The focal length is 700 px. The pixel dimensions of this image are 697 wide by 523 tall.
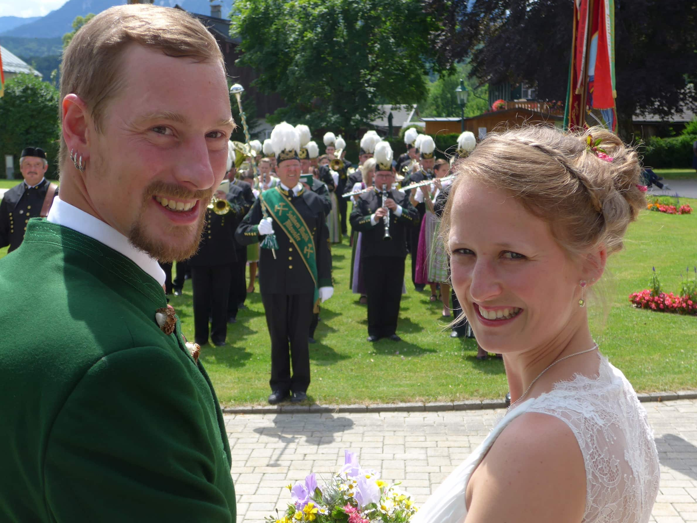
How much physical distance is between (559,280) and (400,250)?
24.6ft

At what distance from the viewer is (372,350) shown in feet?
28.9

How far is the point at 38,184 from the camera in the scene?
858cm

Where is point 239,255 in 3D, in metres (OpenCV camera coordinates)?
(-1.75, -0.10, 11.25)

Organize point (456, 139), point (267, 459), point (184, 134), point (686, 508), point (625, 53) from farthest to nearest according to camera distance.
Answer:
1. point (456, 139)
2. point (625, 53)
3. point (267, 459)
4. point (686, 508)
5. point (184, 134)

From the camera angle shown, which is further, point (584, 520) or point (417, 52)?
point (417, 52)

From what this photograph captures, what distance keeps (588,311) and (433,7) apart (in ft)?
115

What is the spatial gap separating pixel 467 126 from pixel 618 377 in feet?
132

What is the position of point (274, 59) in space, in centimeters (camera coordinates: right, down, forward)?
(-417, -1129, 3925)

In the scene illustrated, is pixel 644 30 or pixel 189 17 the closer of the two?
pixel 189 17

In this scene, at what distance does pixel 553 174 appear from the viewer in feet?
5.73

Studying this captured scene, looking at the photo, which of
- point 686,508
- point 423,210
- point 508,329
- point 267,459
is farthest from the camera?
point 423,210

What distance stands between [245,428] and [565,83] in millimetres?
24562

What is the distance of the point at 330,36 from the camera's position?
35.8 m

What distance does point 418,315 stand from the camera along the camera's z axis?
10.5 metres

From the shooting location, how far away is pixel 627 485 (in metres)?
1.60

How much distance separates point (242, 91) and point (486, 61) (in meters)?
25.0

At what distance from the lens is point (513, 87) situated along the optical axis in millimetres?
31795

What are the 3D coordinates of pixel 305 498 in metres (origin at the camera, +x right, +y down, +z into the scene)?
(-0.17, 0.91, 2.69)

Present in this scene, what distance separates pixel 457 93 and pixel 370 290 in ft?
77.2

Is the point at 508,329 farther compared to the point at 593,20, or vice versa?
the point at 593,20

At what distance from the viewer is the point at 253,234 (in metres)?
7.65

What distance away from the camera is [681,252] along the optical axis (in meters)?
14.3
